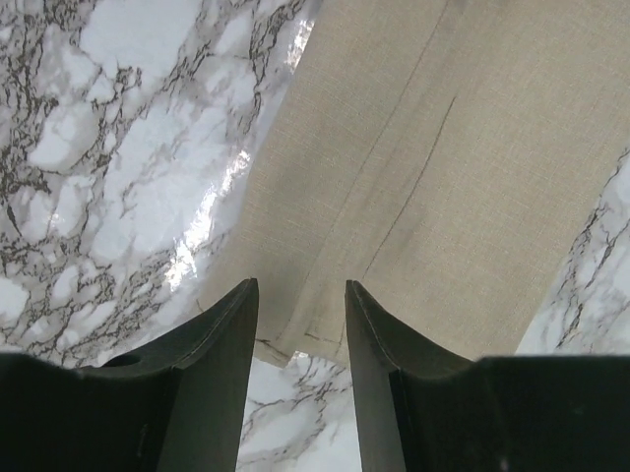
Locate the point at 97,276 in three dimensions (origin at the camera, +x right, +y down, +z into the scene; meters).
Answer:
(-0.115, 0.019, 0.201)

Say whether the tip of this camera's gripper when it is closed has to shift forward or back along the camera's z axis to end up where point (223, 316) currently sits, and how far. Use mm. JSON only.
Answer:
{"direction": "back", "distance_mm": 45}

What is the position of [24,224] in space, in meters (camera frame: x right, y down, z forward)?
(-0.147, -0.008, 0.191)

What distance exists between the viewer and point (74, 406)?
42mm

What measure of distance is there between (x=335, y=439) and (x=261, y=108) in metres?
0.198

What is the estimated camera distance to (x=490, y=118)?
0.203 metres

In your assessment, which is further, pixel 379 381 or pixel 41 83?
pixel 41 83

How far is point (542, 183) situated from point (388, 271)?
0.098 m

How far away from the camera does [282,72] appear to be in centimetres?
18.8

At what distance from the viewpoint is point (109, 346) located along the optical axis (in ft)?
0.688

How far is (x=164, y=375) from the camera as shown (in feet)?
0.201

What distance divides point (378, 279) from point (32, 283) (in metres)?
0.182

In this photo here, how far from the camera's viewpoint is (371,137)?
0.626ft

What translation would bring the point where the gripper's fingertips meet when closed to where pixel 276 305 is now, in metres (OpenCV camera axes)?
(-0.015, 0.014, 0.046)

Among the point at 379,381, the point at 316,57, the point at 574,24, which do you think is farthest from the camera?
the point at 574,24

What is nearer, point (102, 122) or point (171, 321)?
point (102, 122)

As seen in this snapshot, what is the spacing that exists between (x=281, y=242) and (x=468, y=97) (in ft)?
0.402

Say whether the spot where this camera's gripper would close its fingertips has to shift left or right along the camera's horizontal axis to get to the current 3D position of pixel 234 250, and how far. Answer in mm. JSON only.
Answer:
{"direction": "left", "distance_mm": 35}

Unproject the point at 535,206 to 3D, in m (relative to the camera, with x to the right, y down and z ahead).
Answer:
(0.121, -0.019, 0.211)

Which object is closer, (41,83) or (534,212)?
(41,83)

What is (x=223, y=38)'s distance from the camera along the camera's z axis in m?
0.182

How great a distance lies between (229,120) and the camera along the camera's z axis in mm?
191

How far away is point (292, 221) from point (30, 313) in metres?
0.148

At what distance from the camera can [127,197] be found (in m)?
0.194

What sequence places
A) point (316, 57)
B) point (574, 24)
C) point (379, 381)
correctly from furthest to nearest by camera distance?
point (574, 24) > point (316, 57) > point (379, 381)

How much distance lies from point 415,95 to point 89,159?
0.166 meters

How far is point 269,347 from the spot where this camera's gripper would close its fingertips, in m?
0.062
